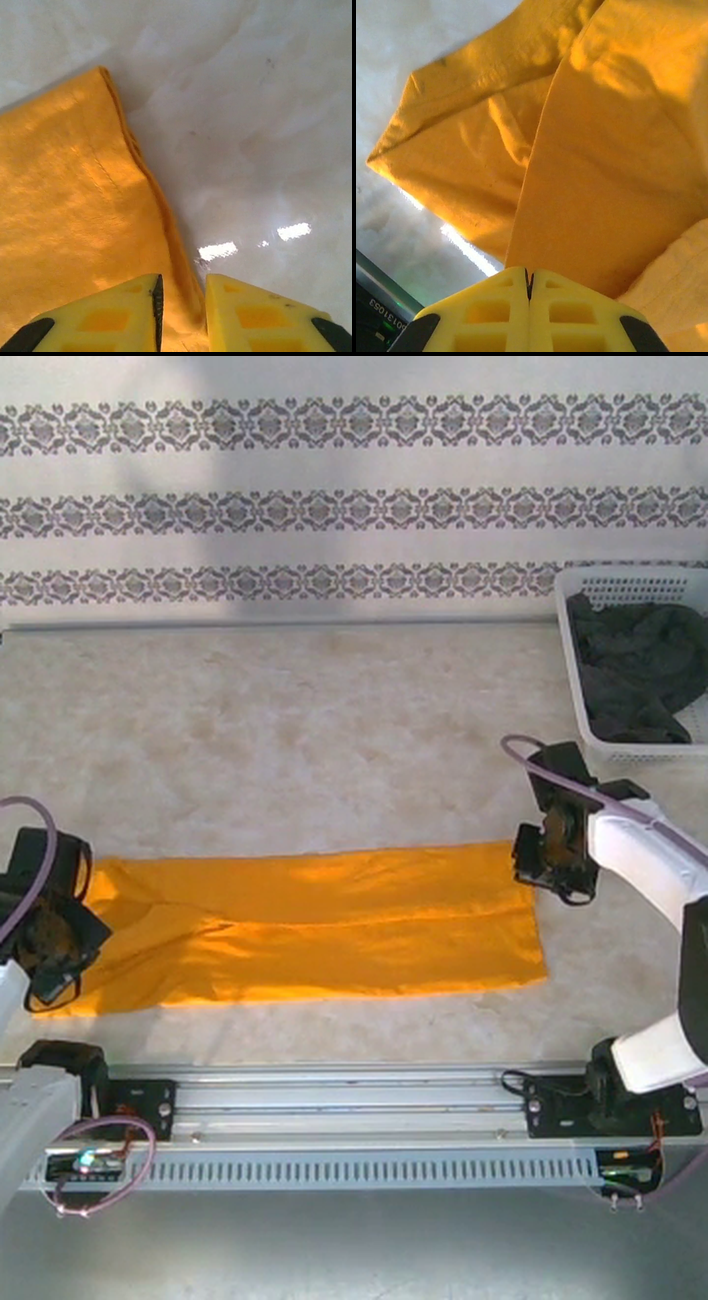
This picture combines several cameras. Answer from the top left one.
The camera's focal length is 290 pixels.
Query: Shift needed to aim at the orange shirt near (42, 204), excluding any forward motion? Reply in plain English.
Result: 2.4 in to the left and 0.3 in up, roughly.
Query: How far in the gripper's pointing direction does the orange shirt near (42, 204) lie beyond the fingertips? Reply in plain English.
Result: I'd say 1.6 in.
